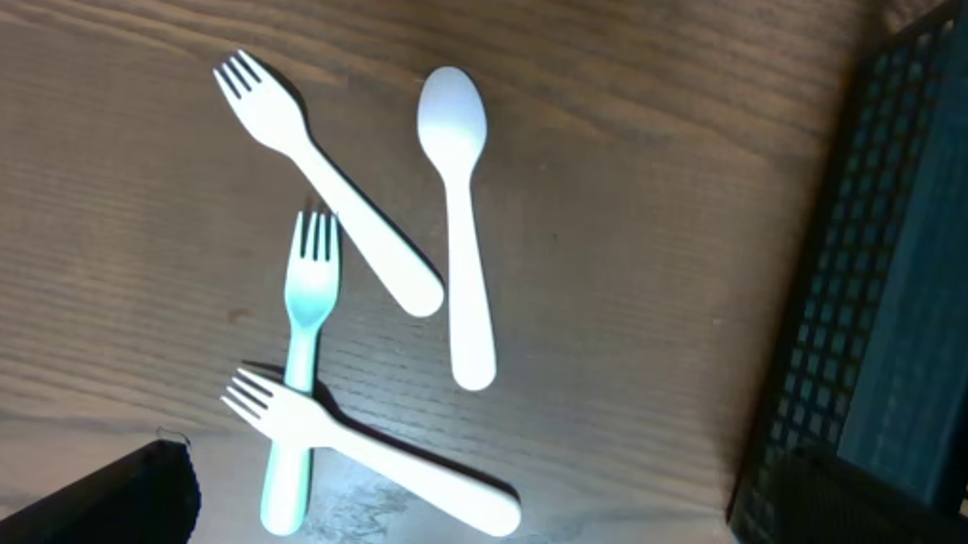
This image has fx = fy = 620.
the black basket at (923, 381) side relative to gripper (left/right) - Right
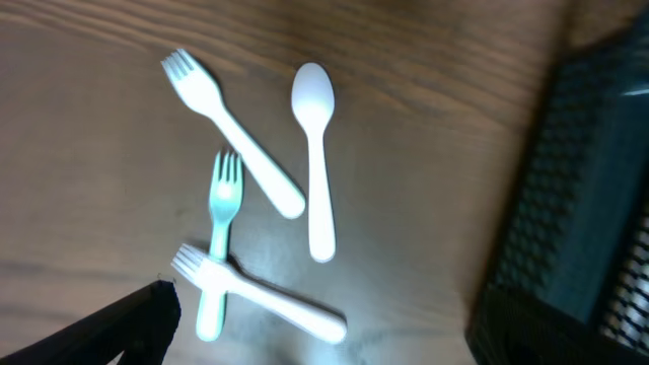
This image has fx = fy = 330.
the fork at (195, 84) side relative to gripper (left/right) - Left
